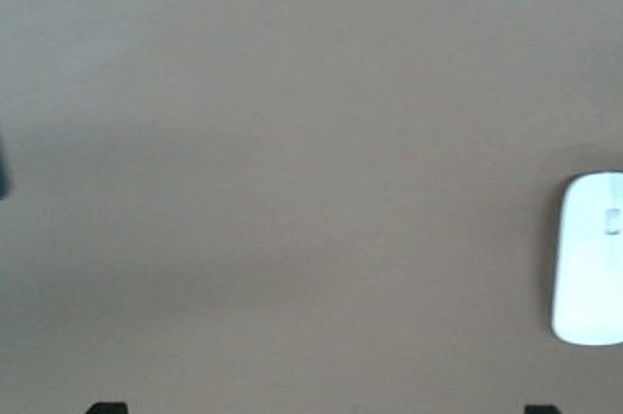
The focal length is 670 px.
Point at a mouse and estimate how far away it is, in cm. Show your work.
Pixel: (610, 225)
Edge pixels: (600, 344), (615, 170)
Span in pixels = √((615 − 600)² + (344 − 170)²) = 175 px
Real span ≈ 11.0 cm
Distance from the camera = focal length × real span ÷ span in pixels = 670 × 11.0 ÷ 175 = 42.1 cm
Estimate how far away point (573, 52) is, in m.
0.39
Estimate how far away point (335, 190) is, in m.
0.42
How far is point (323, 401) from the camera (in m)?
0.46
